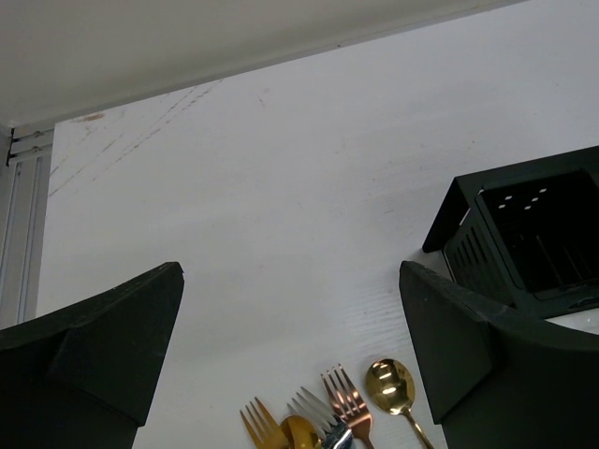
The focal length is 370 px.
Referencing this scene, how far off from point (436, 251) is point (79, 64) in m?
0.510

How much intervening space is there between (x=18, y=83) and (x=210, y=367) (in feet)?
1.516

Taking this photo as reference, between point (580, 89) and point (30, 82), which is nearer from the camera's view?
point (580, 89)

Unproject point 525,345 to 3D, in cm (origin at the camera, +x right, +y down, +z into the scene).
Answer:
(4.1, 2.1, 6.6)

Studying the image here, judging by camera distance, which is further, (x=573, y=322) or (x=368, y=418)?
(x=368, y=418)

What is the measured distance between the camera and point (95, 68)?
0.495 m

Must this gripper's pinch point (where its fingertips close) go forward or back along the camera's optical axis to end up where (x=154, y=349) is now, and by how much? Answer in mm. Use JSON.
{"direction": "back", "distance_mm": 25}

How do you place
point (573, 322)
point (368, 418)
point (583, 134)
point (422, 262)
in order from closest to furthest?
point (573, 322) < point (368, 418) < point (422, 262) < point (583, 134)

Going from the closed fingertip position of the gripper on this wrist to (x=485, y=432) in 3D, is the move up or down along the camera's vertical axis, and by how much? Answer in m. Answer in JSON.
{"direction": "down", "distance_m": 0.030}

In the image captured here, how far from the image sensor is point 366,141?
0.440 m

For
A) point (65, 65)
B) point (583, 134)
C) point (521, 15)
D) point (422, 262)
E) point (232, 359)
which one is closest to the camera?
point (232, 359)

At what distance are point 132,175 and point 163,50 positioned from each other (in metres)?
0.183

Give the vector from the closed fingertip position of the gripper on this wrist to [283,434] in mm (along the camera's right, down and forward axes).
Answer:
(-10, 152, 149)

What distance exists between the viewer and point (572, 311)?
0.210m

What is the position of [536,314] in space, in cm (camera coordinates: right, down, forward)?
(13.6, 4.9, 21.1)

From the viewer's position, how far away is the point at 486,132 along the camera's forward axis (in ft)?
1.407

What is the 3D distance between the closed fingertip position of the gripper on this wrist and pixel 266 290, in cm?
22.7

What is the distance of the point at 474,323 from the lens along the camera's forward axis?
0.085 meters

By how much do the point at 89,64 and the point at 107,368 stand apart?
0.526 m

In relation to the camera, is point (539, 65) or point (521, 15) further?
point (521, 15)

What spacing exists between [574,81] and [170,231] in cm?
52.1

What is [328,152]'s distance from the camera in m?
0.439

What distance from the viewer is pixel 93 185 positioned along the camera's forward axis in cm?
45.6

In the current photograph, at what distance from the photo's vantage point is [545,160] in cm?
25.7

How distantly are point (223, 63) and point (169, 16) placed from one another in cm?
9.5

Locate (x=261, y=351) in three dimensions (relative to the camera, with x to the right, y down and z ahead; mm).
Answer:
(-38, 114, 344)

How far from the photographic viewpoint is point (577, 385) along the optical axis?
54 millimetres
